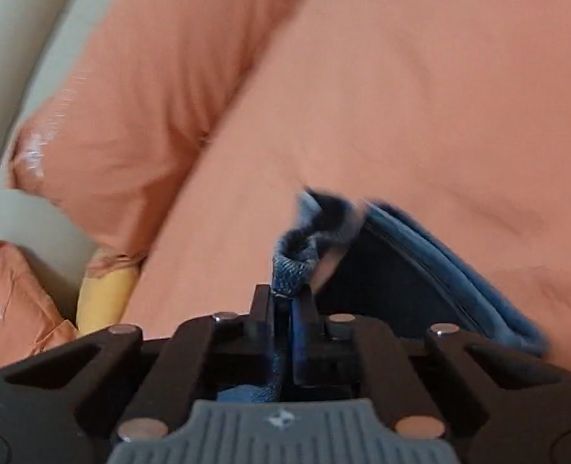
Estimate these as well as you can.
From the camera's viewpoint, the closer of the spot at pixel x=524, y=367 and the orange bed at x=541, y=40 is the spot at pixel x=524, y=367.
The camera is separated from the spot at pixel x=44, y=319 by 89.6 centimetres.
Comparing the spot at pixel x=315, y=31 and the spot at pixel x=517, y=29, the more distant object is the spot at pixel x=315, y=31.
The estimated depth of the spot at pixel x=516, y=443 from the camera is 5.3 centimetres.
